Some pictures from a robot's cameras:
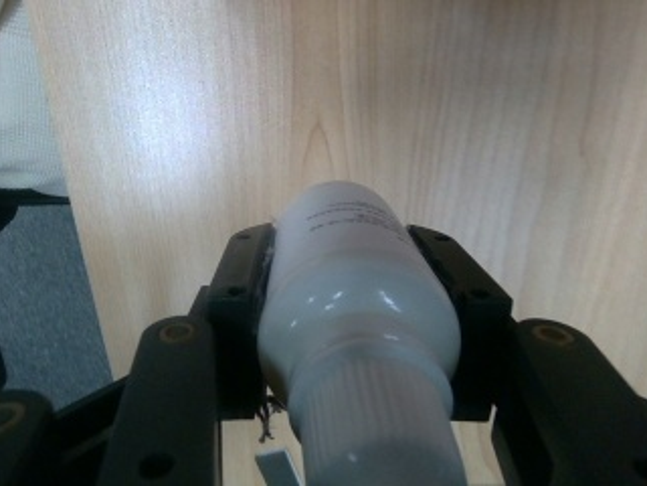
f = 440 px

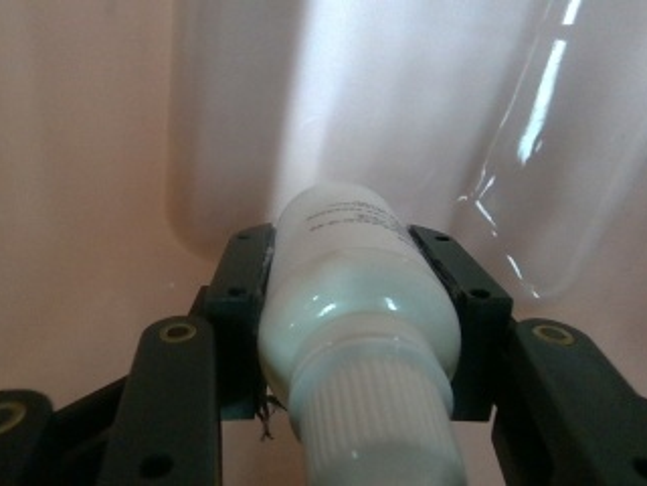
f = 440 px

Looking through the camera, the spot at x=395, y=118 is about 13.1cm away.
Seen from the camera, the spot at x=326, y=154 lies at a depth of 13.6cm.
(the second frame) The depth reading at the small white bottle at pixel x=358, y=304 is 7.1cm.
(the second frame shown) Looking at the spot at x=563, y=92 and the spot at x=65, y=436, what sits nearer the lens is the spot at x=65, y=436.
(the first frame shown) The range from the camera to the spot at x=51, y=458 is 5.6cm.
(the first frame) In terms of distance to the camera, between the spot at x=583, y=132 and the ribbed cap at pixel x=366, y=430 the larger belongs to the spot at x=583, y=132.
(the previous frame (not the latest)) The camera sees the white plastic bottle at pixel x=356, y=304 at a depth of 7.0cm.
